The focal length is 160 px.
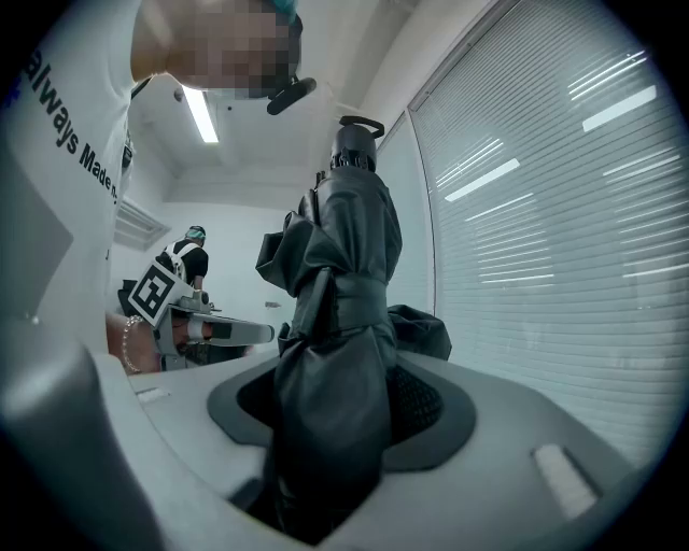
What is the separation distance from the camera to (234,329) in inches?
6.17

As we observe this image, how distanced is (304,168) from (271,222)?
4.321ft

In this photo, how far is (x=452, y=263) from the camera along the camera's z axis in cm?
51.6

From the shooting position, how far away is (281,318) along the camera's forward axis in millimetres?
2314

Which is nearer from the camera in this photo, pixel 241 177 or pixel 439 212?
pixel 439 212

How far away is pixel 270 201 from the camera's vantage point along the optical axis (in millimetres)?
2565

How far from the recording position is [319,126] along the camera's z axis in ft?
6.030

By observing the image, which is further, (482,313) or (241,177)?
(241,177)

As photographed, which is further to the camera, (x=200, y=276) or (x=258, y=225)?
(x=258, y=225)

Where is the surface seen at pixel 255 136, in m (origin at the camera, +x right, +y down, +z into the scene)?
(-1.442, -2.236, 2.001)

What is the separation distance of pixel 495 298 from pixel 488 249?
148mm

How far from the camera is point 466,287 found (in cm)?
45.4

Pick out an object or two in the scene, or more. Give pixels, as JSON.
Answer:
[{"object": "umbrella", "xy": [338, 281]}]

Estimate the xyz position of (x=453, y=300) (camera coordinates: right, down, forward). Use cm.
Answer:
(37.8, 9.7, 49.6)

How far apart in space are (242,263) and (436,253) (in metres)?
2.579

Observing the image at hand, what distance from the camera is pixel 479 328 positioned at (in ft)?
1.283

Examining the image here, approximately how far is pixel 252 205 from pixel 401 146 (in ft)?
8.356

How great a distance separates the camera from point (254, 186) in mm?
2522
